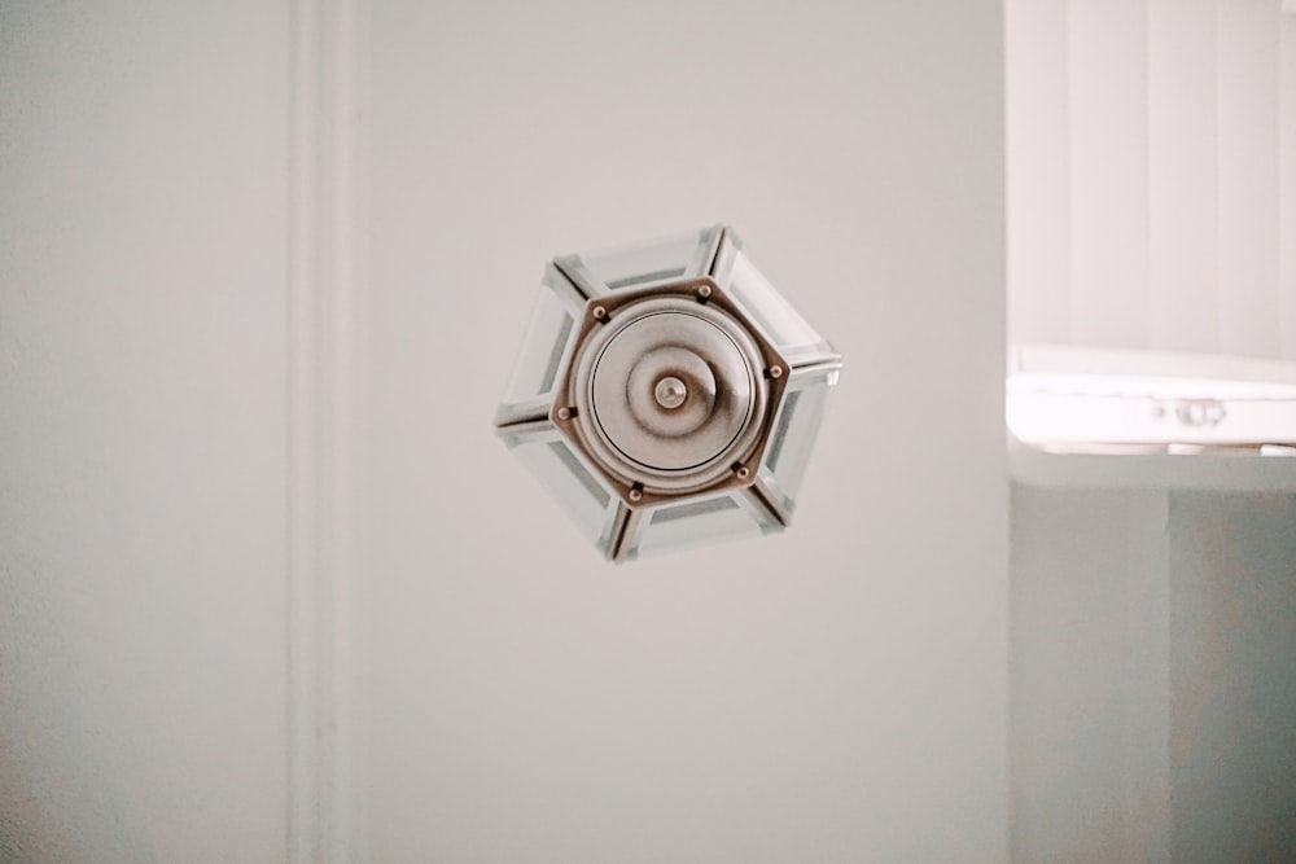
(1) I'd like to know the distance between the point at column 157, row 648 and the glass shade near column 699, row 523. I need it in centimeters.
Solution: ~39.0cm
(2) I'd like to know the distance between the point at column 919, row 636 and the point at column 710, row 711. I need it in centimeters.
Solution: ~16.4cm
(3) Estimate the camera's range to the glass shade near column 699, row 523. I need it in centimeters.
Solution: Its depth is about 67.4cm.
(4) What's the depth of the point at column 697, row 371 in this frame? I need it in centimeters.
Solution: Roughly 66.3cm.
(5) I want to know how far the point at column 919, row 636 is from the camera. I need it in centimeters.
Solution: Roughly 67.6cm from the viewpoint.
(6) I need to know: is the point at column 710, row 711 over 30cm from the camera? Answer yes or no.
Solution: yes
